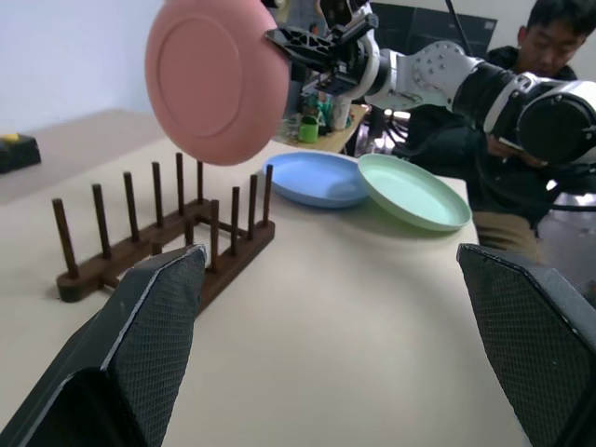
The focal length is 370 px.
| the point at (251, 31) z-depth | 34.5cm. |
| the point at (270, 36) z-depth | 34.6cm. |
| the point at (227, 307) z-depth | 34.7cm. |
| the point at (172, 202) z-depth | 51.8cm. |
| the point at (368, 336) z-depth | 33.5cm. |
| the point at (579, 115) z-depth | 30.7cm. |
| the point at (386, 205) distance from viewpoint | 52.8cm. |
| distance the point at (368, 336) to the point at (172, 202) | 33.1cm. |
